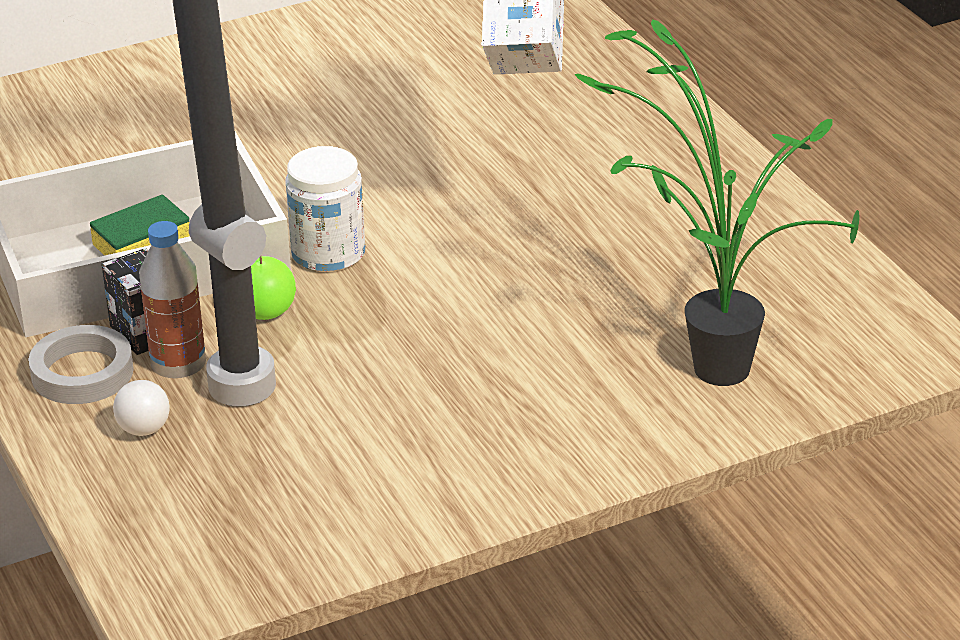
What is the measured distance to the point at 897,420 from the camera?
2.518m

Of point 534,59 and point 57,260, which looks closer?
point 534,59

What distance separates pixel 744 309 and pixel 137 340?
25.20 inches

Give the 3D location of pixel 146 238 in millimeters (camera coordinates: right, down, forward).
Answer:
(-372, -91, 2737)

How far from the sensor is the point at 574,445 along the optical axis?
246.9 centimetres

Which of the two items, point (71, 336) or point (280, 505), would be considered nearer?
point (280, 505)

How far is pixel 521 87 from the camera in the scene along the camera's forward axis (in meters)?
3.043

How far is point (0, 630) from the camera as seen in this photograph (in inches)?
134.02

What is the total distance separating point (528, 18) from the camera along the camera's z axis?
8.234 ft

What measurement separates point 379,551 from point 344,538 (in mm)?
40

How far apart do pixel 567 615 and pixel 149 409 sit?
109.3 centimetres

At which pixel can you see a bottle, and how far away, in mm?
(171, 305), 2519 mm

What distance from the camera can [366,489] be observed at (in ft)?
7.940

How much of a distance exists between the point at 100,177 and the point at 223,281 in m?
0.398

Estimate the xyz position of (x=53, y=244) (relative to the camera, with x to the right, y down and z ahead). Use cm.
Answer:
(-48.3, -8.6, 277.7)

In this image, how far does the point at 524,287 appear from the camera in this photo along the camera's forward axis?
269.4 centimetres

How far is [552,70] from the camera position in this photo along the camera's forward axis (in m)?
2.553

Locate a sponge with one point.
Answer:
(135, 225)
